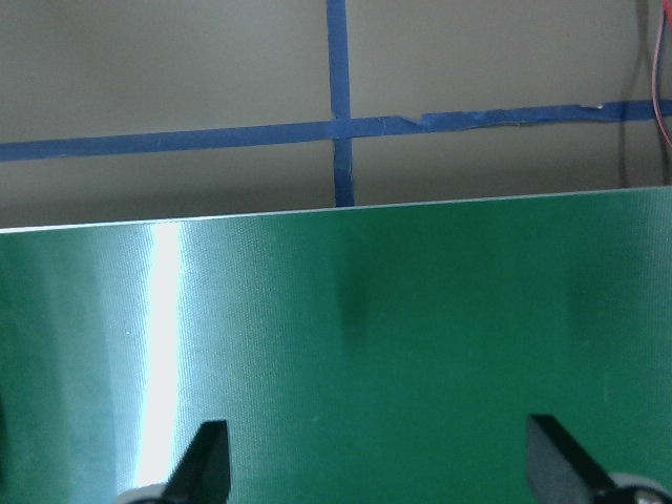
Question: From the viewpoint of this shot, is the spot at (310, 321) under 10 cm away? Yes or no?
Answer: no

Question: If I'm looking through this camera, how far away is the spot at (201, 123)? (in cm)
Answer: 26.1 cm

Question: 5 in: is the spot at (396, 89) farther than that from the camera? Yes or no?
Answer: yes

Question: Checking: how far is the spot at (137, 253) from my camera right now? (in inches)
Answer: 7.9 in

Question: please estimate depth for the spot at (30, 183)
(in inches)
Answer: 10.7 in

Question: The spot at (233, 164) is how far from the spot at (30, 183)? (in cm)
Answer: 11.6 cm

